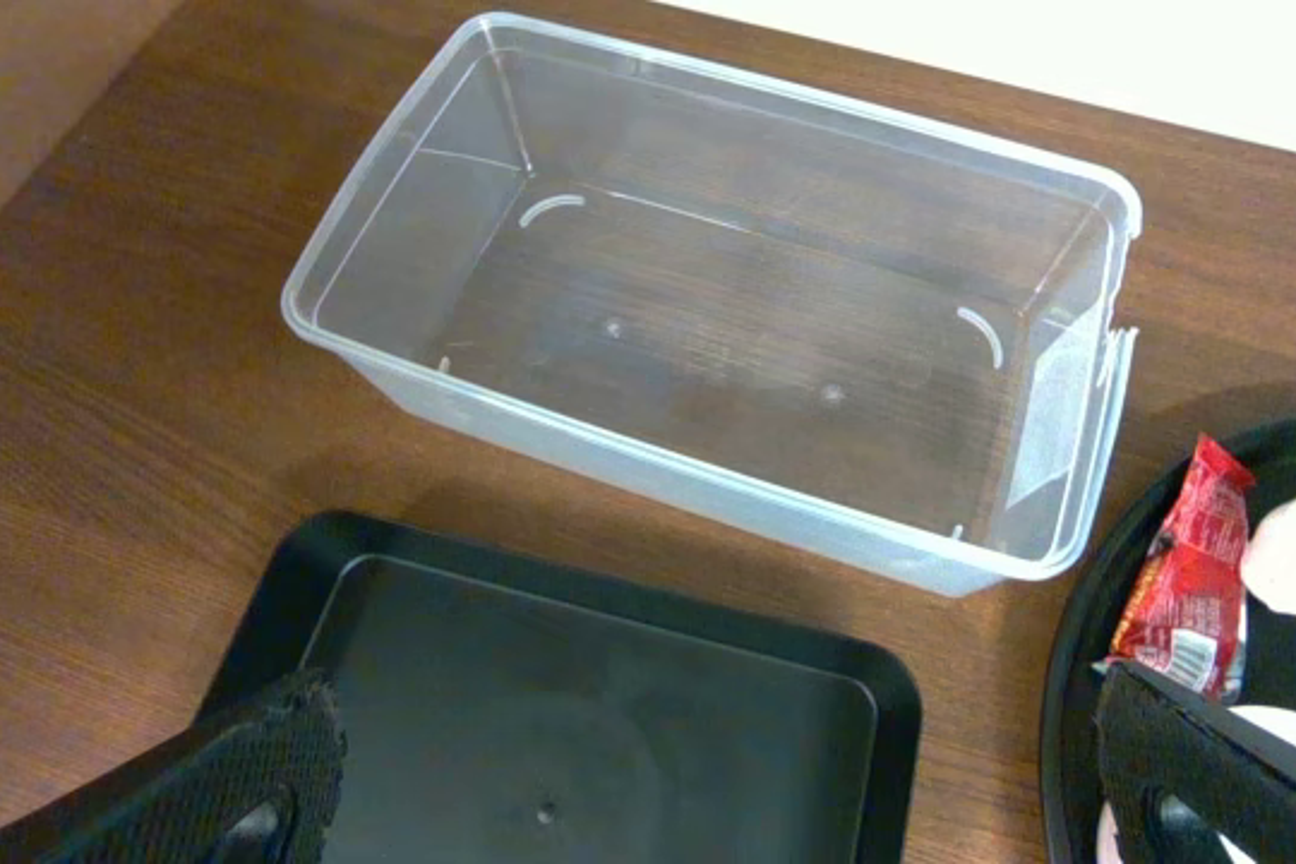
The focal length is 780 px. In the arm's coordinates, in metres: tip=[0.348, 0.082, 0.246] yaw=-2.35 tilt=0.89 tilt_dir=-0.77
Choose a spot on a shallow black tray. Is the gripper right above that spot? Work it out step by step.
Shallow black tray: at (582, 699)
Going straight down, the gripper lands at: (722, 768)
Error right in the picture ≈ -0.061 m
Error up in the picture ≈ 0.026 m
Picture right, in the arm's axes = (cos(yaw), sin(yaw)) = (cos(-2.35), sin(-2.35)) = (-0.703, -0.711)
Picture up, in the arm's axes = (-sin(yaw), cos(yaw)) = (0.711, -0.703)
Move = error right * picture right + error up * picture up = -0.061 * (-0.703, -0.711) + 0.026 * (0.711, -0.703) = (0.061, 0.025) m
New position = tip + move = (0.348, 0.082) + (0.061, 0.025) = (0.409, 0.107) m
Distance to move = sqrt(0.061^2 + 0.025^2) = 0.066 m
Lined up (within 0.02 m)? 0.066 >= 0.02, so no
